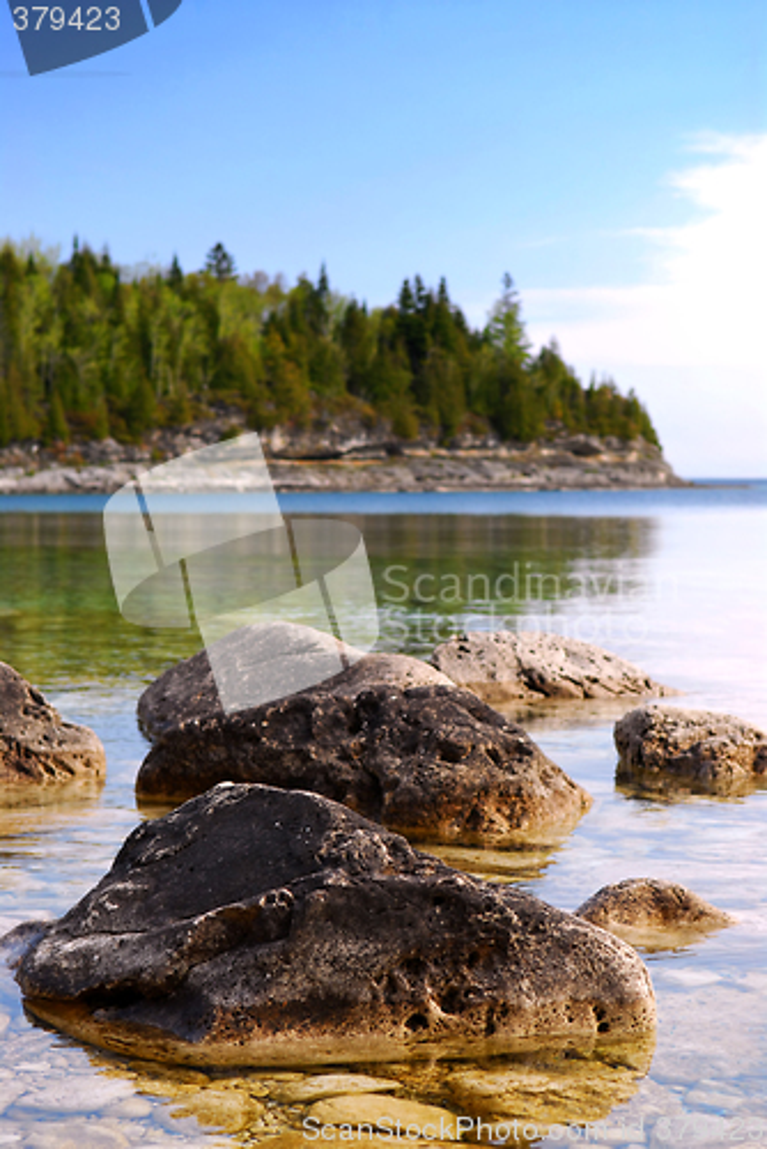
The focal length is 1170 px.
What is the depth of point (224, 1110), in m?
3.855
